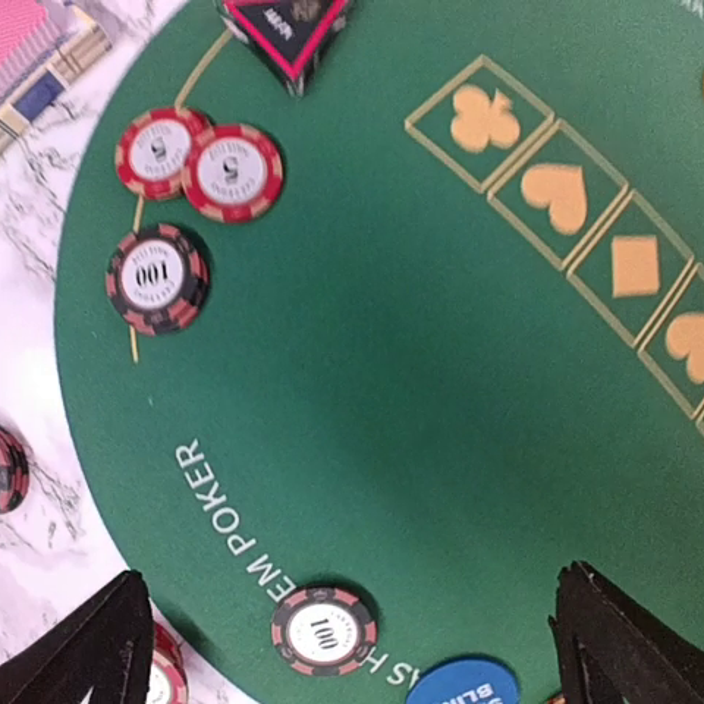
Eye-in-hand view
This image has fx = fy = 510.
### To make the dark chip at (321, 629)'s bounding box enclose the blue chip at (464, 682) as well, do you extend it on the right or left side?
right

### Which direction, right or left, do you sweep the blue chip at (464, 682) to get it farther from the gripper, as the camera sees it?
right

